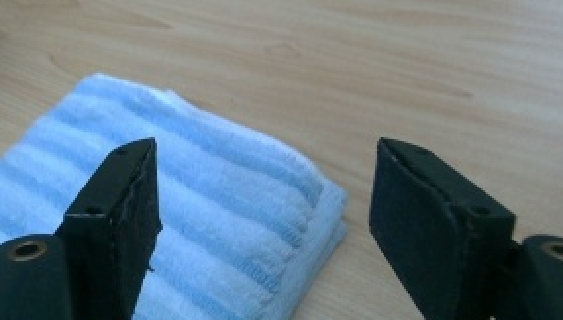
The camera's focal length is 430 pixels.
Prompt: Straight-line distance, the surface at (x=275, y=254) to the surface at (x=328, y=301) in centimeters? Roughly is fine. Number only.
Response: 3

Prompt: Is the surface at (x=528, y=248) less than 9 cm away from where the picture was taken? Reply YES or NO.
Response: YES

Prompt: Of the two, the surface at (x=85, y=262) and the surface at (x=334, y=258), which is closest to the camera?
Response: surface at (x=85, y=262)

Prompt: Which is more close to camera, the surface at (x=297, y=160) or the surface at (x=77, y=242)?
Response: surface at (x=77, y=242)

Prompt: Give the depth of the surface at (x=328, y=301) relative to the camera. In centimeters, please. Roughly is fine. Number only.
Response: 17

